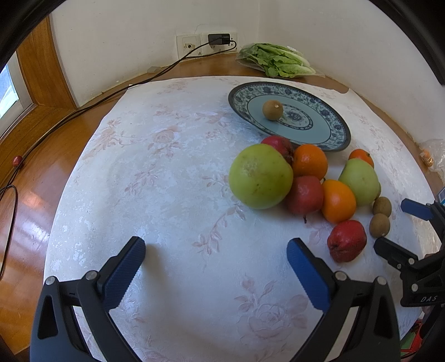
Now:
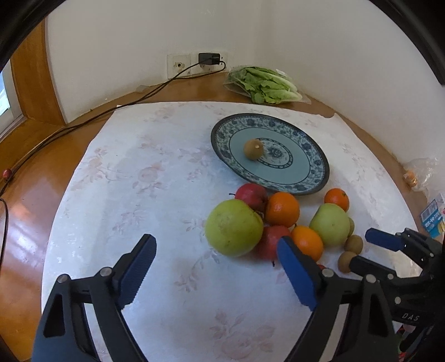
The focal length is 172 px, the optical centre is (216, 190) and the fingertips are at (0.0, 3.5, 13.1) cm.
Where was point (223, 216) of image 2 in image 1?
[249, 158]
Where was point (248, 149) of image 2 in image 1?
[267, 108]
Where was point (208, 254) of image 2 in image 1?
[232, 210]
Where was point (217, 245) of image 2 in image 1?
[244, 193]
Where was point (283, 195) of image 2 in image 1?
[309, 146]
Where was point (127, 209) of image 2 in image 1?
[141, 169]
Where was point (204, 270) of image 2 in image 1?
[227, 228]
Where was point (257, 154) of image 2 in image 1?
[277, 115]
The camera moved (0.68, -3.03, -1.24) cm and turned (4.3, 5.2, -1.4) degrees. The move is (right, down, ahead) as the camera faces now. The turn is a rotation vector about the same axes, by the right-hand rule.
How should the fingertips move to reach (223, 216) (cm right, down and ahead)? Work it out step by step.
In image 1: (249, 158)
Lens distortion: small
Corrected for the turn = (249, 158) rotated by (-4.3, -5.2, 1.4) degrees = (233, 172)
Parallax in y = 172 - 216 = -44 px
Pixels from centre = 172 - 190 = -18 px
Depth = (focal length × move down - pixels from centre × move ahead) / parallax = (172 × (-3.03) - (-18) × (-1.24)) / (-44) = (-521.16 - 22.32) / (-44) = -543.48 / (-44) = 12.4 cm
Right of the camera = (x - centre x) × depth / focal length = (223 - 216) × 12.4 / 172 = 0.5 cm
Down from the camera = (y - centre y) × depth / focal length = (216 - 190) × 12.4 / 172 = 1.9 cm
Offset = (right, down, depth) - fingertips = (0.5, 1.9, 12.4) - (0.0, 3.5, 13.1) = (0.5, -1.6, -0.7) cm
Between the fingers? maybe
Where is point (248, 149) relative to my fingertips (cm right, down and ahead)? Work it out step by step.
In image 1: (267, 108)
Lens distortion: too large to triangulate
Depth by eye ≈ 20.2 cm
Right of the camera ≈ 3.9 cm
Down from the camera ≈ -5.0 cm
Offset = (right, down, depth) - fingertips = (3.9, -5.0, 20.2) - (0.0, 3.5, 13.1) = (3.9, -8.5, 7.1) cm
Between the fingers? no
